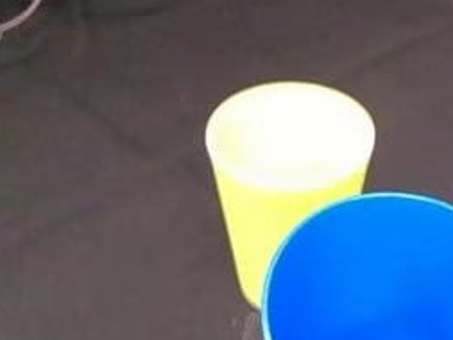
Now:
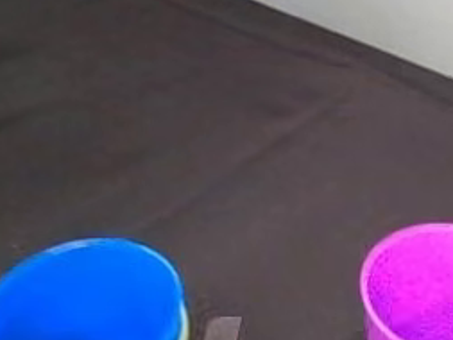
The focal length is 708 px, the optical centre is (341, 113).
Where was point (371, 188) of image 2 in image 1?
out of view
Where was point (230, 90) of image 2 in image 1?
out of view
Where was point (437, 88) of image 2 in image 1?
out of view
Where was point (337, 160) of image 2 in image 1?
out of view
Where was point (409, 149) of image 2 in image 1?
out of view
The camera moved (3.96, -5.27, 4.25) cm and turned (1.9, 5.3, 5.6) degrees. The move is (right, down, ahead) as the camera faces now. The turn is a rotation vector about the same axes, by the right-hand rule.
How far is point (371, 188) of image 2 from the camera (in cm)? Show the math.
Same point in image 1: out of view, so can't triangulate
Estimated depth: about 41.8 cm
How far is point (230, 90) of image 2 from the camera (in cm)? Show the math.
Same point in image 1: out of view, so can't triangulate
Estimated depth: about 50.8 cm
